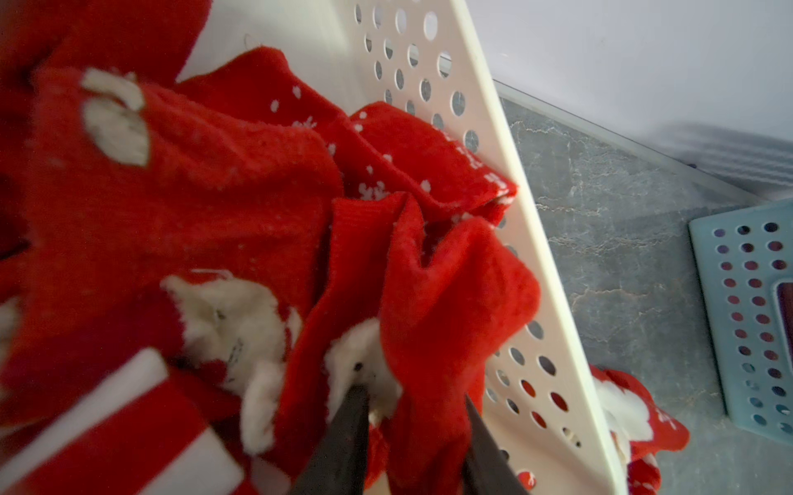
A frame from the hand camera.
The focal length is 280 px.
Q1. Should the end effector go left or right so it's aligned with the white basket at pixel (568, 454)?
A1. Easy: right.

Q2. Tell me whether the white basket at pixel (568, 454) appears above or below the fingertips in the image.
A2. The white basket at pixel (568, 454) appears below the fingertips in the image.

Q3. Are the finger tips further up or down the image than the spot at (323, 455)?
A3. The finger tips are further up in the image.

